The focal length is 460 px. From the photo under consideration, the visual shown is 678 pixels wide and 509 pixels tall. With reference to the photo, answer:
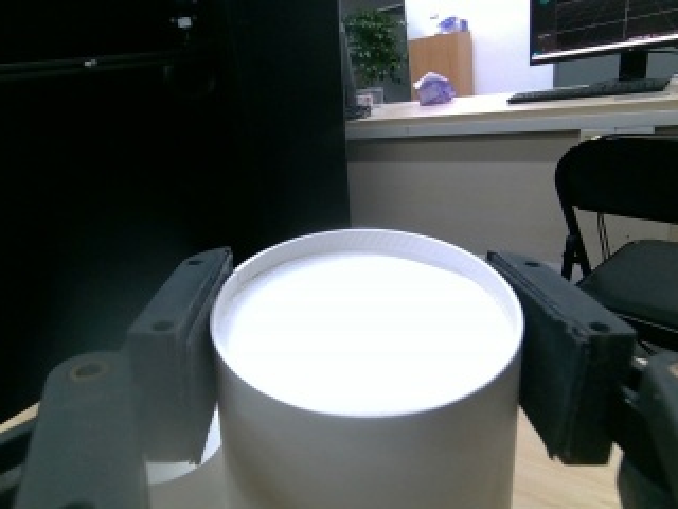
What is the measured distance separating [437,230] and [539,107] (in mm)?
531

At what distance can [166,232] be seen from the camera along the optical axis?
135.3 centimetres

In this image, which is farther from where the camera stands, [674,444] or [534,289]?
[534,289]

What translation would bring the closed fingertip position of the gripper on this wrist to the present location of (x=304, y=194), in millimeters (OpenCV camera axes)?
(-116, -198, 1348)

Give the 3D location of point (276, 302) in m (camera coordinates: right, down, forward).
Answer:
(-0.012, 0.009, 0.091)

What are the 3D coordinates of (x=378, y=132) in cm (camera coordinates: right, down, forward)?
(14.3, -45.3, 171.8)

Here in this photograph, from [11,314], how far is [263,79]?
35.96 inches

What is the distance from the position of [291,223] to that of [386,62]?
3.386m

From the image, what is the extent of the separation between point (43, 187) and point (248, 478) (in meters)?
1.253

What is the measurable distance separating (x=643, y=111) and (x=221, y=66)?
118.0 cm

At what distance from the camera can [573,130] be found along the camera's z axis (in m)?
1.362

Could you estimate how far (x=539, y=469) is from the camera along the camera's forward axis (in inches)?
13.36

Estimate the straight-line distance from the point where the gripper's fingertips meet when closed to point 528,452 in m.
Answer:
0.313

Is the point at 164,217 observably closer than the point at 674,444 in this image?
No

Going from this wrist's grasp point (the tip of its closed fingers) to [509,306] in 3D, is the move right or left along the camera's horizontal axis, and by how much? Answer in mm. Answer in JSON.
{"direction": "right", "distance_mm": 28}

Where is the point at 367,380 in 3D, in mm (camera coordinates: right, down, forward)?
(4, 20, 72)

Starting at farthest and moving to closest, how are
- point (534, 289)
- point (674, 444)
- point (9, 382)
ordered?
point (9, 382)
point (534, 289)
point (674, 444)

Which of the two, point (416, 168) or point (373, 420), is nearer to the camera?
point (373, 420)

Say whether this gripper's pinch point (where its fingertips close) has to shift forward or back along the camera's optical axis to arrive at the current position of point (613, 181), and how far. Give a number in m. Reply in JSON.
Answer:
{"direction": "forward", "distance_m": 0.763}

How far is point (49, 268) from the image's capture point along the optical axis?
1104 millimetres

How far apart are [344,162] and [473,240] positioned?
569 mm

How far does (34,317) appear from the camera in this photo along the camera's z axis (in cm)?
108.6

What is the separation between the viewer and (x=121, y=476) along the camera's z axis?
0.048 m

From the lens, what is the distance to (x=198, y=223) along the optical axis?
56.56 inches

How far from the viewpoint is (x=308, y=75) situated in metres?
1.344

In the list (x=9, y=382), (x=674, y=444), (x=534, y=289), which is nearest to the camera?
(x=674, y=444)

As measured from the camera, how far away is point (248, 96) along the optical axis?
136.7 cm
